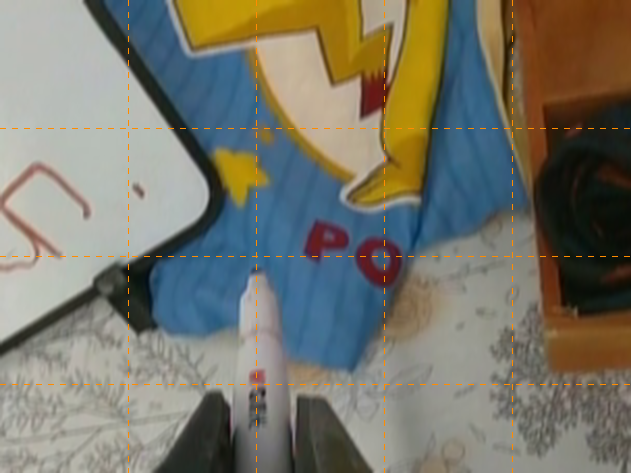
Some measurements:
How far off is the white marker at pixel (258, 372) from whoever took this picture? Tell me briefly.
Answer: Depth: 6.0 inches.
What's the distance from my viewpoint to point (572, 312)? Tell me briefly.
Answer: Estimated at 11.5 inches.
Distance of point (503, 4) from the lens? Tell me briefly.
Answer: 14.0 inches or so.
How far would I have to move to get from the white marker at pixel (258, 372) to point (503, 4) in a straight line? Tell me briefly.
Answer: The distance is about 9.7 inches.
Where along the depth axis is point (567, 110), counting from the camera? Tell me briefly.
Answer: Point (567, 110) sits about 12.8 inches away.
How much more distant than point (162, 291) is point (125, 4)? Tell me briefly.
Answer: About 3.8 inches further away.
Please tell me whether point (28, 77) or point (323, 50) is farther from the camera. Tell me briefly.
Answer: Probably point (323, 50).
